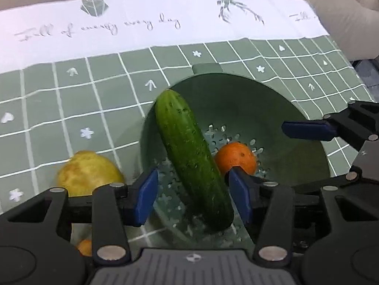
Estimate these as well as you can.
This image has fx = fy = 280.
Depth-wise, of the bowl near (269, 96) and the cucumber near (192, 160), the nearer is the cucumber.
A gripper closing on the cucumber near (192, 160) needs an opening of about 3.6 cm.
